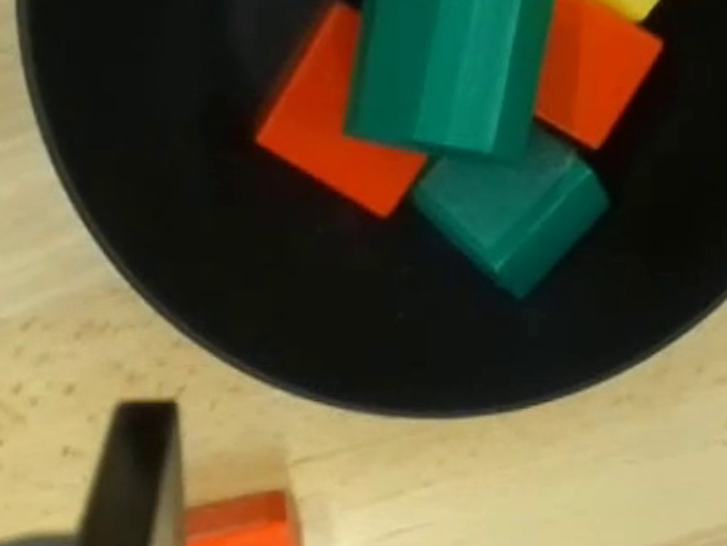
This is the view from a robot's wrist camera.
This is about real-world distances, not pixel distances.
Q: Point (233, 92) is how far from point (106, 504)?
A: 20 cm.
Q: Point (113, 351) is how far from point (613, 85)?
A: 14 cm.
Q: Point (298, 342) is how far from point (710, 529)?
A: 16 cm.
Q: How much farther off is point (710, 529) than point (106, 504)?
A: 25 cm.
Q: Which one is more in the foreground, point (613, 85) or point (43, 414)?
A: Point (613, 85).
